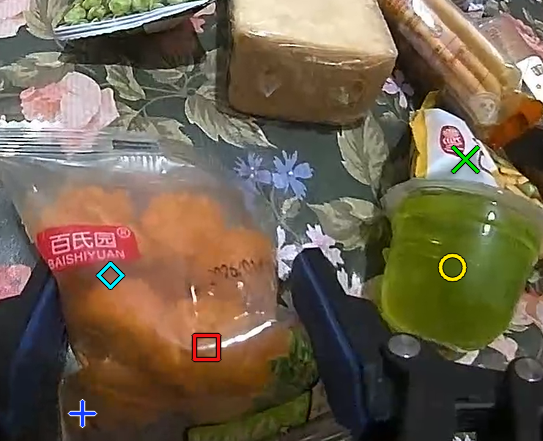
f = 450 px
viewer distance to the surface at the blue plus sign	9.1 centimetres
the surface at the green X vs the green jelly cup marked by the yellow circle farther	The surface at the green X
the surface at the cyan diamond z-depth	9.1 centimetres
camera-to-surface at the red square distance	9.2 centimetres
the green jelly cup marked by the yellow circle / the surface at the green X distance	4.6 centimetres
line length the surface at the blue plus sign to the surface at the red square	3.4 centimetres
